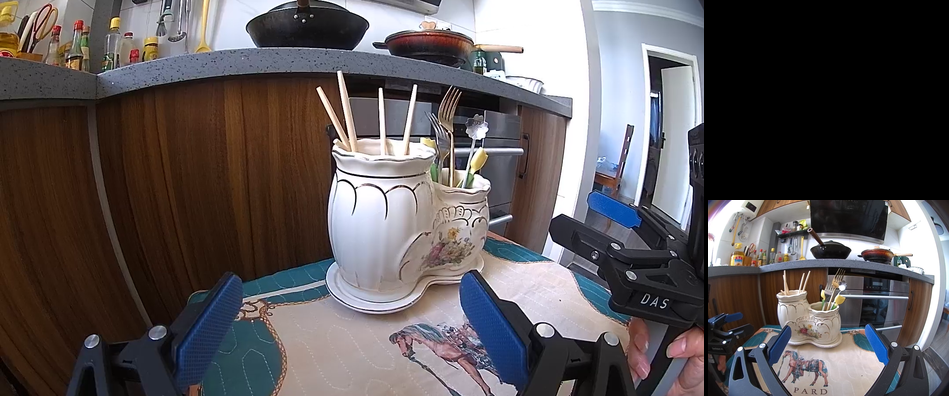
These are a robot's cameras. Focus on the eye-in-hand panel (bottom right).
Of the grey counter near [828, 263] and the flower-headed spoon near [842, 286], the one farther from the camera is the grey counter.
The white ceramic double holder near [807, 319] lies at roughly 21.6 cm from the camera.
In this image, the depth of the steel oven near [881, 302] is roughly 51.3 cm.
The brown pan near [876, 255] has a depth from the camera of 62.8 cm.
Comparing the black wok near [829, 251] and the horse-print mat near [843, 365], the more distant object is the black wok.
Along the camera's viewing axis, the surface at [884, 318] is 54.0 cm out.
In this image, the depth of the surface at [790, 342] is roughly 22.1 cm.
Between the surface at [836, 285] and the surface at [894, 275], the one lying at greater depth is the surface at [894, 275].
